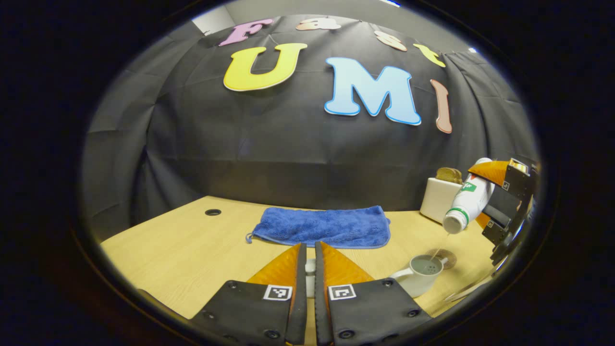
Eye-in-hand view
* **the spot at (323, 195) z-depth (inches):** 24
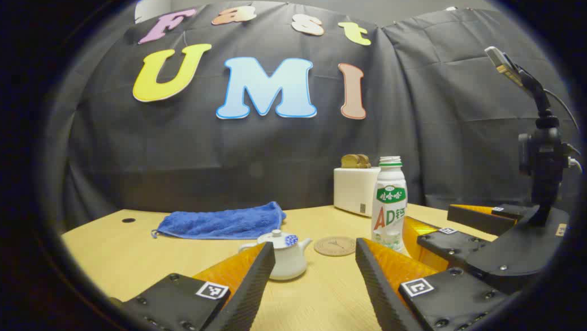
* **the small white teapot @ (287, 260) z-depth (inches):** 10
